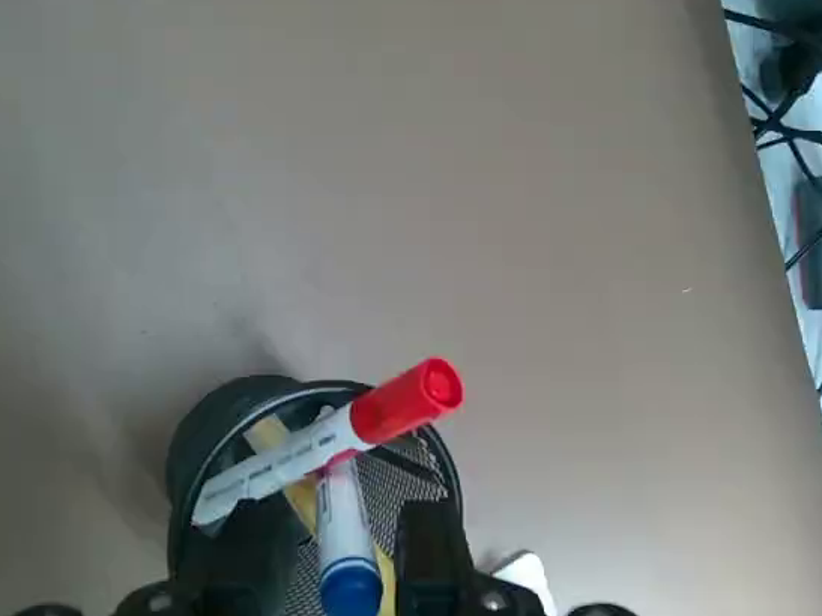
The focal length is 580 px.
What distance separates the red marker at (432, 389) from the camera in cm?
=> roughly 14.6 cm
